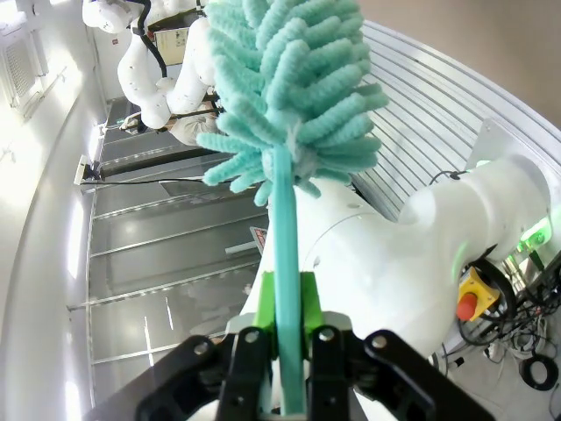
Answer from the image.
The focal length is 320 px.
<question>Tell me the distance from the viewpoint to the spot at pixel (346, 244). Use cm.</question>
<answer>26.9 centimetres</answer>
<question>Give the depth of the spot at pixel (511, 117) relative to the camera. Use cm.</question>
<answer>39.2 centimetres</answer>
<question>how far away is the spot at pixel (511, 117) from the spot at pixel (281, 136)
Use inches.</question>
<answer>18.5 inches</answer>
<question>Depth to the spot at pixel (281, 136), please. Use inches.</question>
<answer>5.3 inches</answer>
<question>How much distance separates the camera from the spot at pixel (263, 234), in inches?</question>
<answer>44.9 inches</answer>
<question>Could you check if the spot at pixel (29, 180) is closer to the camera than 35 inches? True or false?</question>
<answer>false</answer>
